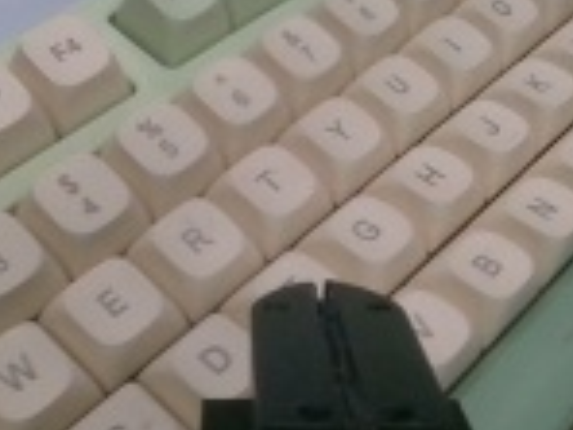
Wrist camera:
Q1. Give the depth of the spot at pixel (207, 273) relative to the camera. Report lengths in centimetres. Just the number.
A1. 14.1

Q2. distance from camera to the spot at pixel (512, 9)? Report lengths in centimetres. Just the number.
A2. 19.6

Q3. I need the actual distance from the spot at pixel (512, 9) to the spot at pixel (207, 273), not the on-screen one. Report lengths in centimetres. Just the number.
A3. 10.0

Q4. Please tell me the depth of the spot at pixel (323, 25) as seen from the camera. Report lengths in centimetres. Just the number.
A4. 18.2

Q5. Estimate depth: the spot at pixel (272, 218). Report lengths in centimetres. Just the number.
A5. 15.0

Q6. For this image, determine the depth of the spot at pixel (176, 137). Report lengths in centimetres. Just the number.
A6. 15.4

